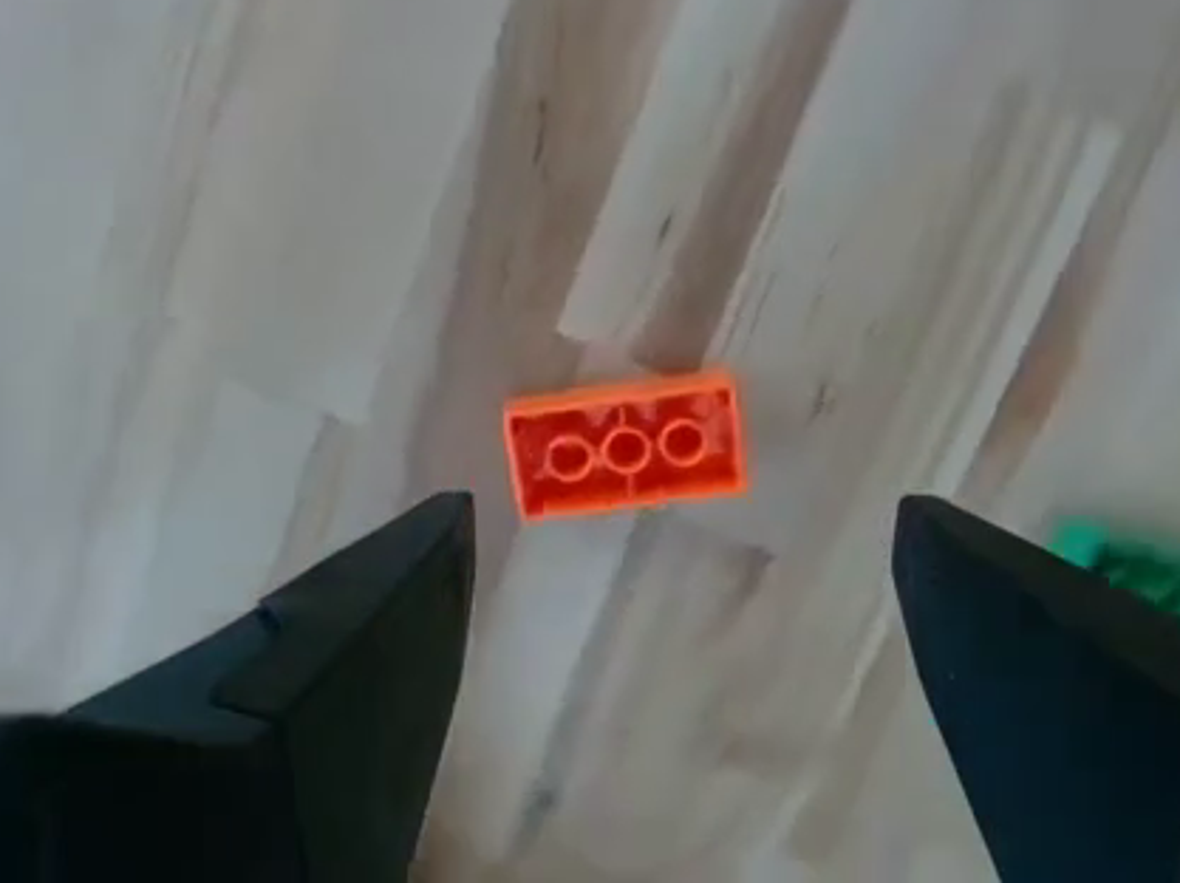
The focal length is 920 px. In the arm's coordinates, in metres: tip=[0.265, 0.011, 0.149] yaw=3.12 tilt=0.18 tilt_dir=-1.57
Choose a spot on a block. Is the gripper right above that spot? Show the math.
Block: at (621, 445)
Where the gripper would land: (655, 352)
Offset right in the picture ~ -0.010 m
Offset up in the picture ~ -0.025 m
Picture right, in the arm's axes = (cos(yaw), sin(yaw)) = (cos(3.12), sin(3.12)) = (-1.000, 0.022)
Picture up, in the arm's axes = (-sin(yaw), cos(yaw)) = (-0.022, -1.000)
Move = offset right * picture right + offset up * picture up = -0.010 * (-1.000, 0.022) + (-0.025) * (-0.022, -1.000) = (0.011, 0.025) m
Target = tip + move = (0.265, 0.011) + (0.011, 0.025) = (0.276, 0.036) m
Distance to move = sqrt(0.011**2 + 0.025**2) = 0.027 m
Lined up (within 0.02 m)? 0.027 >= 0.02, so no
